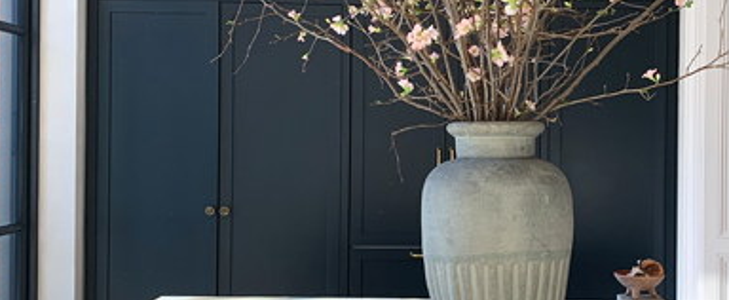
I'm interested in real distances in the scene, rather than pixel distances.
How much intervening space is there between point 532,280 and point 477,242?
96 millimetres

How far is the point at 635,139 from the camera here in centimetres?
388

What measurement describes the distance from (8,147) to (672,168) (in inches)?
103

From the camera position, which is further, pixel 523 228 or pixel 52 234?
pixel 52 234

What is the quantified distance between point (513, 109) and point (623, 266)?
269cm

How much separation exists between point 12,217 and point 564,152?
2193 mm

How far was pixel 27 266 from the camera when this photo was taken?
13.0 feet

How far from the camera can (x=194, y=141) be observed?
404cm

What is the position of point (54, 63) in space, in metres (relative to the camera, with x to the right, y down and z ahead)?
(-1.22, -0.34, 3.97)

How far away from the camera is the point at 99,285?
4.09m

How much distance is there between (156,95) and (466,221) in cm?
290

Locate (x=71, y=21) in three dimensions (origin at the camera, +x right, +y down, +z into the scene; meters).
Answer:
(-1.16, -0.51, 3.96)

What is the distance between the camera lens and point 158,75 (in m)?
4.04

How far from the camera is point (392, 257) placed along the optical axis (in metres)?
3.97

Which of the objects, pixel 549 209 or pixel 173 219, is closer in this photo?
pixel 549 209

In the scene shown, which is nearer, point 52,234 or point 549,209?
point 549,209

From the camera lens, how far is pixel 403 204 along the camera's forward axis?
3961 mm

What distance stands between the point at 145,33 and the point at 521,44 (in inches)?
115

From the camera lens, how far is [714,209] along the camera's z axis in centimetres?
362

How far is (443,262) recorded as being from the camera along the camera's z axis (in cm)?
136

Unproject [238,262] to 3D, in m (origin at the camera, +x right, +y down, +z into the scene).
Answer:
(-0.51, 0.47, 4.05)
